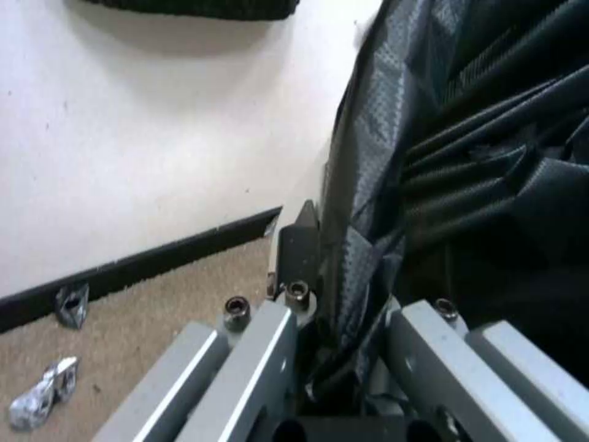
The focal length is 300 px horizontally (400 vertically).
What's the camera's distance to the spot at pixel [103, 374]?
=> That's 497mm.
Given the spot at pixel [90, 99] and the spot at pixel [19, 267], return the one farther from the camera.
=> I think the spot at pixel [19, 267].
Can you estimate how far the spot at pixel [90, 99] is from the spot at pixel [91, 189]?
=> Roughly 117mm.
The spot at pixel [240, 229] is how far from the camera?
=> I'd estimate 689mm.
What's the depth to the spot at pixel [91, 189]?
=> That's 469mm.
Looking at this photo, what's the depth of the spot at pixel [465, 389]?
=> 68mm from the camera.
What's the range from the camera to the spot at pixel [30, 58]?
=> It's roughly 351mm from the lens.
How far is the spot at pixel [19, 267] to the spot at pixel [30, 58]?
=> It's about 264mm.
